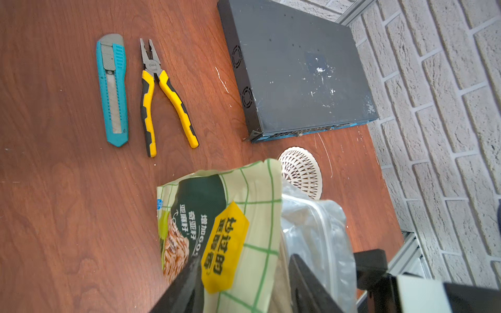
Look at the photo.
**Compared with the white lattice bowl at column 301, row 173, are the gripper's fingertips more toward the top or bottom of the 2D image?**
The gripper's fingertips are closer to the bottom edge than the white lattice bowl at column 301, row 173.

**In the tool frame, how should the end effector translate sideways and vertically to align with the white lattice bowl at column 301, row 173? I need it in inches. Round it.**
In the end effector's frame, pointing the fingers straight at the white lattice bowl at column 301, row 173 calls for a shift of 5 inches right and 4 inches down.

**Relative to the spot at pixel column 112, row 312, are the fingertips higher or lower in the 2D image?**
The fingertips are higher in the 2D image.

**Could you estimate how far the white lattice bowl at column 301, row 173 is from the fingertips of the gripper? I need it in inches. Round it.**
I estimate 12 inches.

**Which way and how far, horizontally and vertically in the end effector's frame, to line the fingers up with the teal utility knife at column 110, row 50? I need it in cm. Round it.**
The sideways and vertical offset from the gripper's axis to the teal utility knife at column 110, row 50 is 20 centimetres left and 11 centimetres up.

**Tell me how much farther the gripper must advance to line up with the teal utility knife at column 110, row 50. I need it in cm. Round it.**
Something like 23 centimetres.

